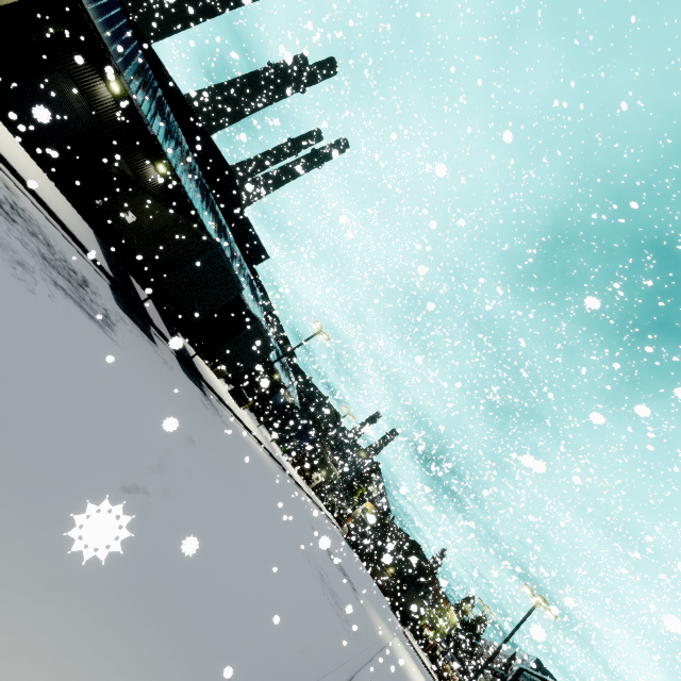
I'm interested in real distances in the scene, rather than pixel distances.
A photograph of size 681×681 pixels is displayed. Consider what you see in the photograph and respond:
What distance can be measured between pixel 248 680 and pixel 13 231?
10385 mm

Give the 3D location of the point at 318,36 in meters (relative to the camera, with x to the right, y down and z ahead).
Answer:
(-0.46, -6.40, 7.17)

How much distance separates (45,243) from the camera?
973 cm

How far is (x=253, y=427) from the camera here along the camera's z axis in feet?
99.1

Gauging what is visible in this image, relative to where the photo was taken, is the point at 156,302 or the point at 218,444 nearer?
the point at 218,444

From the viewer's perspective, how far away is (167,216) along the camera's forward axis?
667 inches

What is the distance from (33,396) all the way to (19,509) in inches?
77.0

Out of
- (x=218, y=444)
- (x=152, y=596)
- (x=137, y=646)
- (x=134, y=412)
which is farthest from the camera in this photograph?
(x=218, y=444)

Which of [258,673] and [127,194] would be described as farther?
[127,194]

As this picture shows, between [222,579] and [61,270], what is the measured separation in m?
9.01

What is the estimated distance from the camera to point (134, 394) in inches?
335

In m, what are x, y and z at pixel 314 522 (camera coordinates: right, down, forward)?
(-2.17, 15.21, 28.38)

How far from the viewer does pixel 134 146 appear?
2325cm

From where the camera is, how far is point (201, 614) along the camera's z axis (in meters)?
5.07

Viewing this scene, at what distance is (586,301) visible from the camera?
1899 millimetres

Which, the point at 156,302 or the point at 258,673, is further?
the point at 156,302

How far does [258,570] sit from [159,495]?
12.9 ft

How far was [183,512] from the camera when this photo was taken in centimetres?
675

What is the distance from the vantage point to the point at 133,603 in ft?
13.0

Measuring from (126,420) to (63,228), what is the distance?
31.6 ft

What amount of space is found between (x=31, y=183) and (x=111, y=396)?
4.22 m

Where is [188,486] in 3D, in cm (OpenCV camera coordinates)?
(-351, 339, 788)

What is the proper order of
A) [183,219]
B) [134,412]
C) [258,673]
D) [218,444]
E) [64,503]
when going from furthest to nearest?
[183,219], [218,444], [134,412], [258,673], [64,503]
